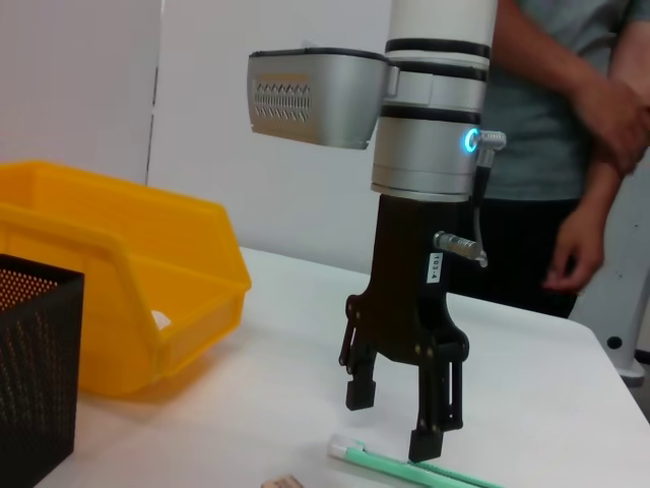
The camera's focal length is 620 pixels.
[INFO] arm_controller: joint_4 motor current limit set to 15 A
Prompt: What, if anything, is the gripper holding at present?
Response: The gripper is holding nothing between its open fingers.

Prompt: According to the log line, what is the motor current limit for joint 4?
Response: 15 A

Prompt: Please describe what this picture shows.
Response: A silver and black robot arm with a two-fingered gripper is positioned over a white table bearing a yellow bin, a black mesh container and a slender green object, while a person stands behind it.

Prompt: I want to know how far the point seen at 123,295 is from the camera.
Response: 38.4 cm

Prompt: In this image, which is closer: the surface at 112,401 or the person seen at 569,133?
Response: the surface at 112,401

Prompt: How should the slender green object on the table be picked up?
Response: It should be grasped gently across its narrow width, near the middle.

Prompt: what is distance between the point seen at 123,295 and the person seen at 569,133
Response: 73.2 cm

